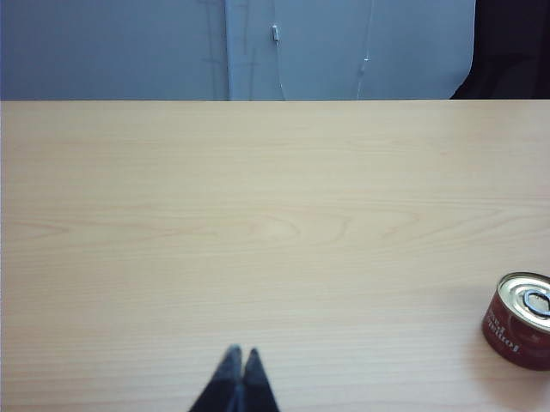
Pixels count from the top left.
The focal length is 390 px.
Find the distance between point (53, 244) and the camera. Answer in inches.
about 14.0 in
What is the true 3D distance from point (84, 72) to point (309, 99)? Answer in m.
about 1.087 m
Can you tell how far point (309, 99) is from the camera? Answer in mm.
about 2046 mm
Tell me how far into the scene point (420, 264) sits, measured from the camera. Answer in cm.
about 34.1 cm
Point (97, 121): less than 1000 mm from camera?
yep
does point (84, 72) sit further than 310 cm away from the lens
nope
